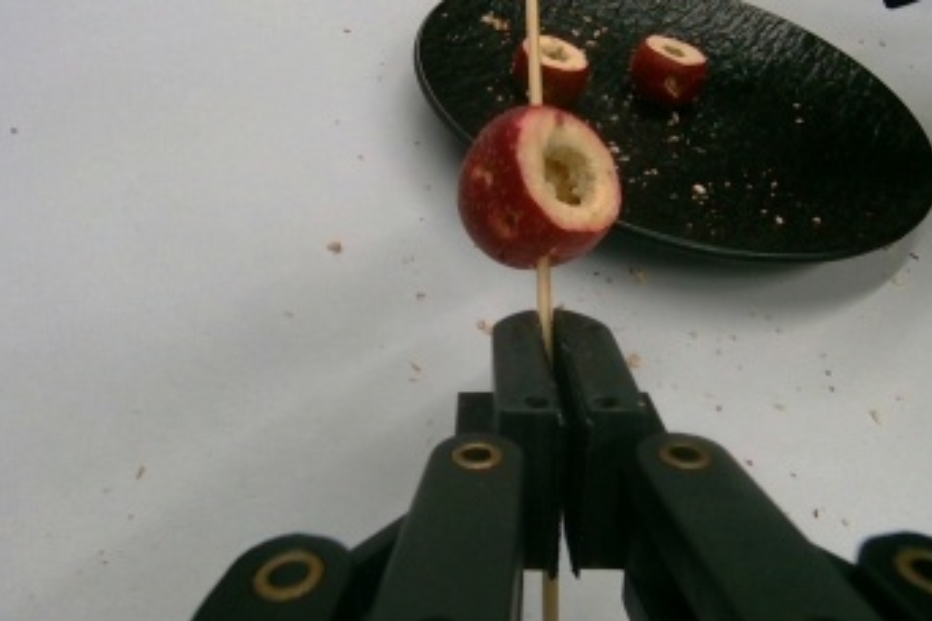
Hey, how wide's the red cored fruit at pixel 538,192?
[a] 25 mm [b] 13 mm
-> a
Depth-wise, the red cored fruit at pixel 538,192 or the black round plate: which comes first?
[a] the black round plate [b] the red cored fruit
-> b
